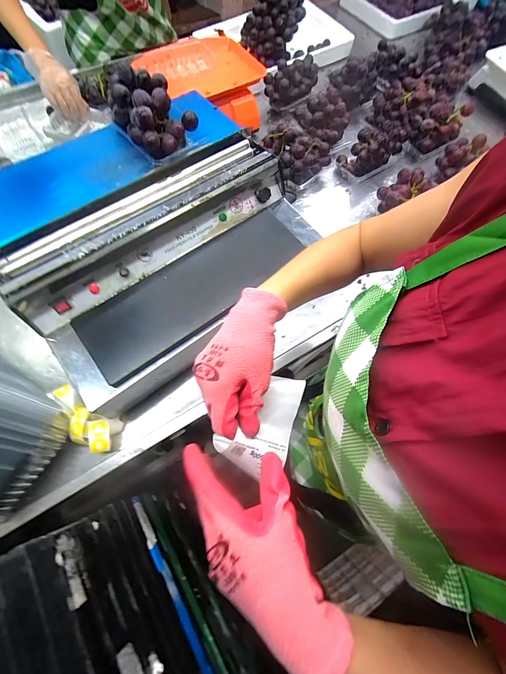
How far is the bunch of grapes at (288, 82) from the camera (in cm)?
79.1
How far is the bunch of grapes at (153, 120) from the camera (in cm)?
49.5
